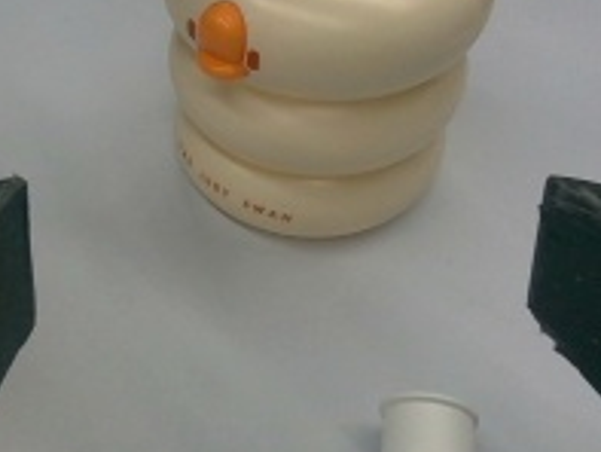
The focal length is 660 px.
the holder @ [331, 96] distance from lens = 18 centimeters
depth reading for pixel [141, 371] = 21 centimeters
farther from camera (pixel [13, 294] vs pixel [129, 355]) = Pixel [129, 355]
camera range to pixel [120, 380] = 20 centimeters
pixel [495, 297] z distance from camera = 24 centimeters
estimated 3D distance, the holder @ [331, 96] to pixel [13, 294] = 12 centimeters
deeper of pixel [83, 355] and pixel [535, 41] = Pixel [535, 41]
